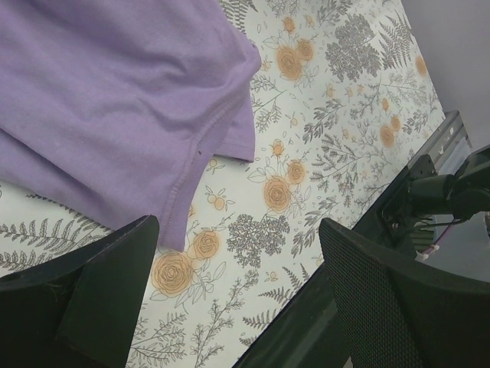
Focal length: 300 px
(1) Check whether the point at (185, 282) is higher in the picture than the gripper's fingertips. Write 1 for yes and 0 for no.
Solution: 0.
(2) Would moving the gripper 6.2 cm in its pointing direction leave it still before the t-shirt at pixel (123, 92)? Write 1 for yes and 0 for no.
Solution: 1
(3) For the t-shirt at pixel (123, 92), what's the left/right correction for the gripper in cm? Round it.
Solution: Around 9 cm left.
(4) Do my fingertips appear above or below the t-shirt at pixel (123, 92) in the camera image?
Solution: The fingertips appear below the t-shirt at pixel (123, 92) in the camera image.
